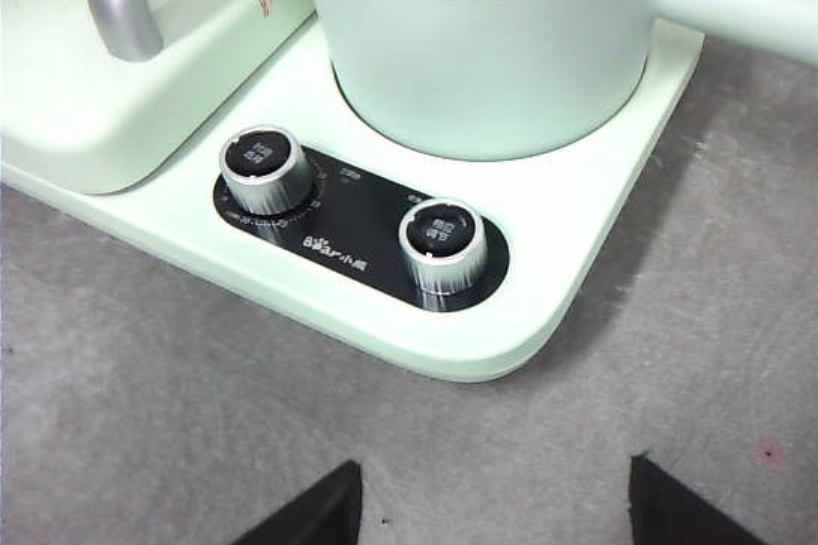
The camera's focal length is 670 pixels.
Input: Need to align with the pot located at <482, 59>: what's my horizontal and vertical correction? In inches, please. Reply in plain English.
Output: Aiming the tool tip at the pot located at <482, 59> without moving forward requires 0.2 inches to the left and 2.8 inches up.
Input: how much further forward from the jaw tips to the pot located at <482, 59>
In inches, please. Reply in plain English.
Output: The along-axis distance from the fingertips to the pot located at <482, 59> works out to 6.7 inches.
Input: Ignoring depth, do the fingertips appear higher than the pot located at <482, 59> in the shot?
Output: No.
